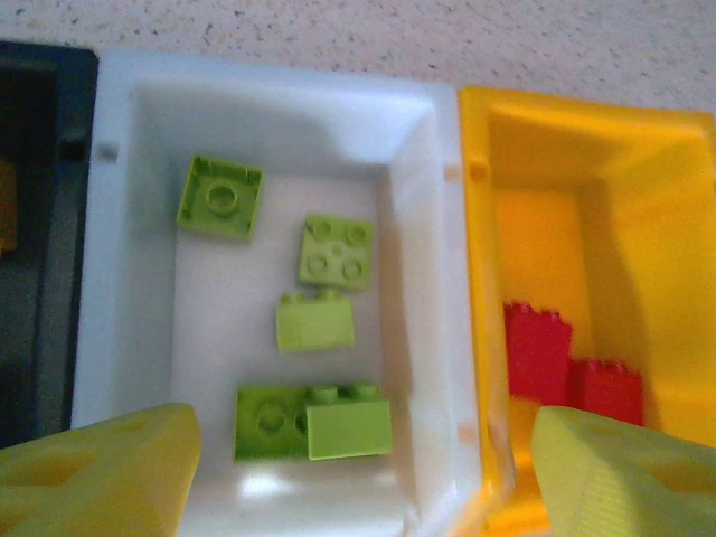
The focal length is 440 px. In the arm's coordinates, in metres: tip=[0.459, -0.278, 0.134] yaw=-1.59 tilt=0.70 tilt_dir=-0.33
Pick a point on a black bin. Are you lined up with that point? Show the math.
Black bin: at (34, 224)
Spot straight below the gripper: (307, 387)
Offset right in the image: about -0.123 m
Offset up in the image: about 0.070 m
Image right, in the arm's axes = (cos(yaw), sin(yaw)) = (cos(-1.59), sin(-1.59)) = (-0.019, -1.000)
Image up, in the arm's axes = (-sin(yaw), cos(yaw)) = (1.000, -0.019)
Move = offset right * image right + offset up * image up = -0.123 * (-0.019, -1.000) + 0.070 * (1.000, -0.019) = (0.072, 0.122) m
Target = tip + move = (0.459, -0.278) + (0.072, 0.122) = (0.531, -0.156) m
Length of the move = sqrt(0.072^2 + 0.122^2) = 0.142 m
Lined up (within 0.02 m)? 0.142 >= 0.02, so no
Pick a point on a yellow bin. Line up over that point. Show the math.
Yellow bin: at (476, 280)
Spot straight below the gripper: (307, 387)
Offset right in the image: about 0.048 m
Offset up in the image: about 0.040 m
Image right, in the arm's axes = (cos(yaw), sin(yaw)) = (cos(-1.59), sin(-1.59)) = (-0.019, -1.000)
Image up, in the arm's axes = (-sin(yaw), cos(yaw)) = (1.000, -0.019)
Move = offset right * image right + offset up * image up = 0.048 * (-0.019, -1.000) + 0.040 * (1.000, -0.019) = (0.039, -0.049) m
Target = tip + move = (0.459, -0.278) + (0.039, -0.049) = (0.498, -0.327) m
Length of the move = sqrt(0.039^2 + (-0.049)^2) = 0.063 m
Lined up to begin with (within 0.02 m)? 0.063 >= 0.02, so no
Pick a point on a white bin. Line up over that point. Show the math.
White bin: at (112, 280)
Spot straight below the gripper: (307, 387)
Offset right in the image: about -0.066 m
Offset up in the image: about 0.036 m
Image right, in the arm's axes = (cos(yaw), sin(yaw)) = (cos(-1.59), sin(-1.59)) = (-0.019, -1.000)
Image up, in the arm's axes = (-sin(yaw), cos(yaw)) = (1.000, -0.019)
Move = offset right * image right + offset up * image up = -0.066 * (-0.019, -1.000) + 0.036 * (1.000, -0.019) = (0.037, 0.065) m
Target = tip + move = (0.459, -0.278) + (0.037, 0.065) = (0.496, -0.213) m
Length of the move = sqrt(0.037^2 + 0.065^2) = 0.075 m
Lined up to begin with (within 0.02 m)? 0.075 >= 0.02, so no
